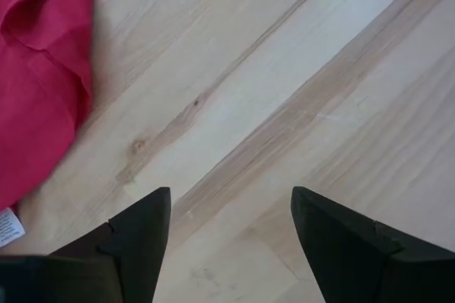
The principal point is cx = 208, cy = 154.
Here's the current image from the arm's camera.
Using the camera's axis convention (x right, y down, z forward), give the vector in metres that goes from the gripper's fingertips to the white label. (-0.188, 0.044, 0.122)
